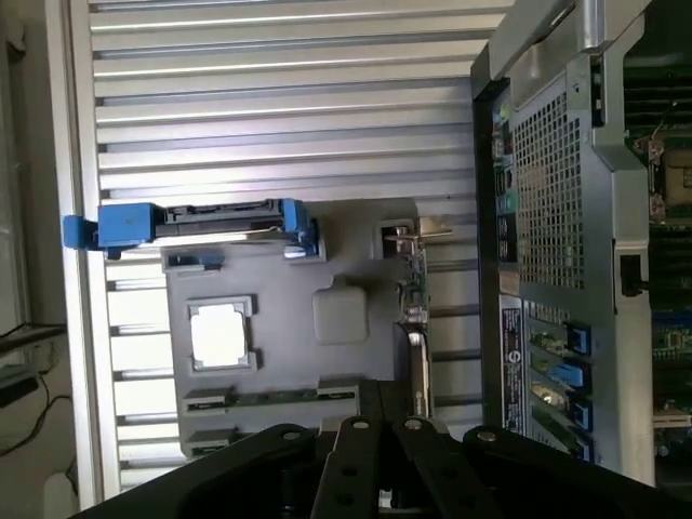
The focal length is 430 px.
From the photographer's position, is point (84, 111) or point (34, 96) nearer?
point (84, 111)

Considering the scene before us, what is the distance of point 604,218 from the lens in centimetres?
20.4

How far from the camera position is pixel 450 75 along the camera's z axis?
36.6 cm

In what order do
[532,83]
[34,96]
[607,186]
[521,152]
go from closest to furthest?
[607,186]
[532,83]
[521,152]
[34,96]

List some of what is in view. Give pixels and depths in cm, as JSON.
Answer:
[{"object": "tray", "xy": [346, 261], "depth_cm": 36.4}, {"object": "processor", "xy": [220, 332], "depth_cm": 35.0}, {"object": "ram", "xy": [271, 398], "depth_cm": 35.8}]

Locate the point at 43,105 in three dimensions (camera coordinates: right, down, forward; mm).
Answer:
(-846, -446, 1180)

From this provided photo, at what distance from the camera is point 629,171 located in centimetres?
19.7

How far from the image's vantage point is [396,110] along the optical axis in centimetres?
36.8

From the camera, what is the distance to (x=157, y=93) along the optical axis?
1.214ft

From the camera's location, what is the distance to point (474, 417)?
1.217 feet

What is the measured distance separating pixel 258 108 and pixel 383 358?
0.241m

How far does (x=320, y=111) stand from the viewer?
0.369 metres

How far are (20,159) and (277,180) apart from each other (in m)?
1.188

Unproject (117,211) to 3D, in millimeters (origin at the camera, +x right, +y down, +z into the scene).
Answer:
(-113, -26, 210)

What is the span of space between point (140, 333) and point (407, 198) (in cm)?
26.3

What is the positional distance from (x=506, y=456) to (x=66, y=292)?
393mm

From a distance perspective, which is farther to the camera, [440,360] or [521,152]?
[440,360]

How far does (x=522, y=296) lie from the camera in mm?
304
